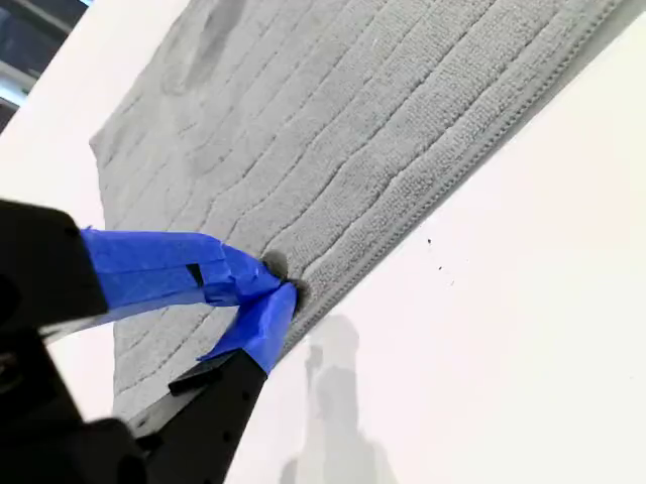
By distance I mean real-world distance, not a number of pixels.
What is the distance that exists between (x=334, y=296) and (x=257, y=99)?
0.13 meters

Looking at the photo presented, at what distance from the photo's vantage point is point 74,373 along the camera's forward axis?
285mm

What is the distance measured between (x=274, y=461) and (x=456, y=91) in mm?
140

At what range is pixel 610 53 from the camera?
11.9 cm

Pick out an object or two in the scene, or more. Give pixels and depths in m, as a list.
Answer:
- flat towel (333, 132): 0.189 m

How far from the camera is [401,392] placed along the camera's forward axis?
0.440ft

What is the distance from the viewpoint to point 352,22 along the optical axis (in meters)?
0.20

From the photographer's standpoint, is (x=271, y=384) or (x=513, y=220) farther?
(x=271, y=384)

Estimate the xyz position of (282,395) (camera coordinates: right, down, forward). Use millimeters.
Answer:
(-16, 56, 164)

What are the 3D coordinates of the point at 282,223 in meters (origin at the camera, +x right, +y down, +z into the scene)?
(-0.019, -0.008, 0.192)

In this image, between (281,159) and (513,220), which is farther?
(281,159)

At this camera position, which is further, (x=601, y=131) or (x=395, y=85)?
(x=395, y=85)

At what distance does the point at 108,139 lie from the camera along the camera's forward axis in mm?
394

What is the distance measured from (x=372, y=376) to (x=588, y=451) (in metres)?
0.06

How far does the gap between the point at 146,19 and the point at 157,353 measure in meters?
0.35

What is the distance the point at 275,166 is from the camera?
209 millimetres

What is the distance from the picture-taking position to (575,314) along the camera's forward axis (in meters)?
0.11

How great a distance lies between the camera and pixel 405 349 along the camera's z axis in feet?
0.45
